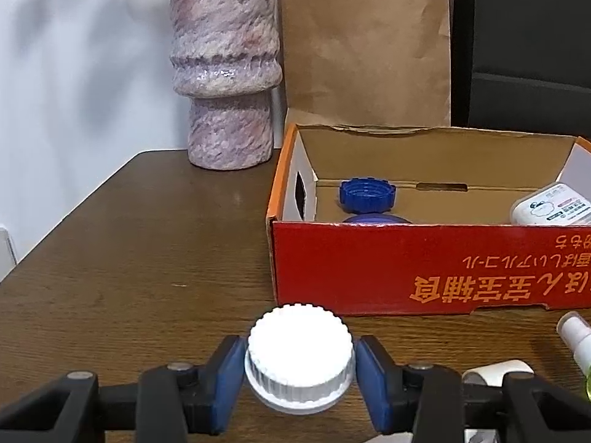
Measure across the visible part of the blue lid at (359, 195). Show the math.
Physical span ≈ 5.3 cm
Opposite edges: (339, 195), (395, 195)
Apparent span = 395 − 339 = 56 px
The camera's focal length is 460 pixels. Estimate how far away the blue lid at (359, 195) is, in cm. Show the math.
Distance from the camera = focal length × physical span / apparent span = 460 × 5.3 / 56 = 43.5 cm
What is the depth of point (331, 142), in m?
0.475
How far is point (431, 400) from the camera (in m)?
0.088
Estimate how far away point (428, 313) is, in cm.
29.9
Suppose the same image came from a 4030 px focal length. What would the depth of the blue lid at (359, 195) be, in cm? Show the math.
Distance from the camera = focal length × physical span / apparent span = 4030 × 5.3 / 56 = 381.4 cm
